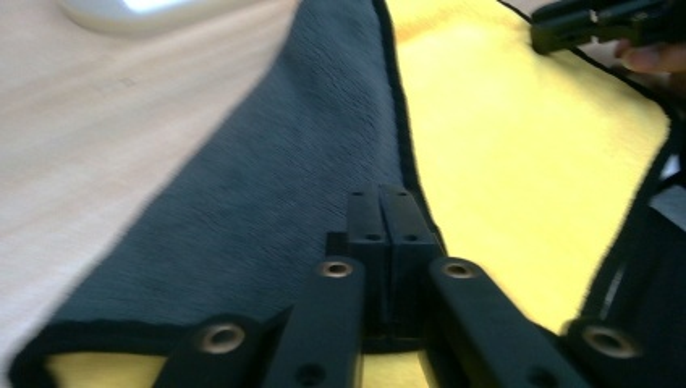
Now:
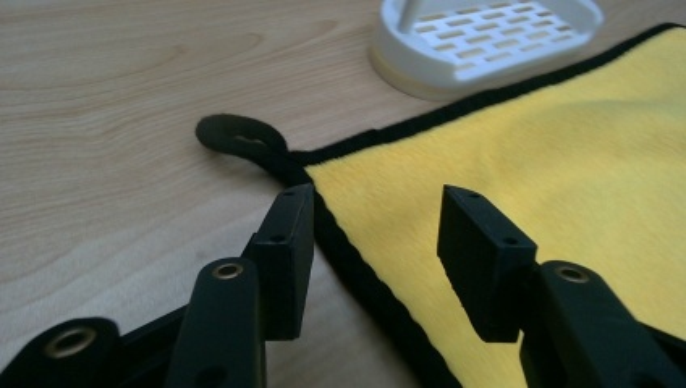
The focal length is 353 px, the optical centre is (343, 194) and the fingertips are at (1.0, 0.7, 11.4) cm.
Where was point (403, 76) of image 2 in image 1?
[84, 15]
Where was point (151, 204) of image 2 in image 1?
out of view
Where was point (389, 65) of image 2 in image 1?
[71, 8]
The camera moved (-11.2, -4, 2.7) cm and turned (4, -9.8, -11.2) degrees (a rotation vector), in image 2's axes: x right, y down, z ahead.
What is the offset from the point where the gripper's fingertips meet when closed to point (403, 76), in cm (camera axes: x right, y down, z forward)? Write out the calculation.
Same point in image 1: (84, 15)
Lens distortion: small
Without the rotation = (84, 15) rotated by (-4, 9.8, 11.2) degrees = (205, 24)
Disparity in x = 205 - 403 = -198 px
Pixels from centre = 205 - 343 = -138 px
Depth = (focal length · move right - pixels from centre · move ahead) / disparity = (353 · (-11.2) - (-138) · 2.7) / (-198) = (-3953.6 - (-372.6)) / (-198) = -3581 / (-198) = 18.1 cm
Right of the camera = (x - centre x) · depth / focal length = (403 - 343) · 18.1 / 353 = 3.1 cm
Down from the camera = (y - centre y) · depth / focal length = (76 - 194) · 18.1 / 353 = -6.1 cm
Offset = (right, down, depth) - fingertips = (3.1, -6.1, 18.1) - (1.0, 0.7, 11.4) = (2.1, -6.8, 6.7) cm
Would the fingertips close on that exact spot? no
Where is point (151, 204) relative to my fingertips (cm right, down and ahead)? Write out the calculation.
Same point in image 1: out of view, so can't triangulate
Estimated depth ≈ 12.9 cm
Right of the camera = (x - centre x) · depth / focal length = (151 - 343) · 12.9 / 353 = -7.0 cm
Down from the camera = (y - centre y) · depth / focal length = (204 - 194) · 12.9 / 353 = 0.4 cm
Offset = (right, down, depth) - fingertips = (-7.0, 0.4, 12.9) - (1.0, 0.7, 11.4) = (-8.0, -0.3, 1.5) cm
Would the fingertips close on that exact spot? no
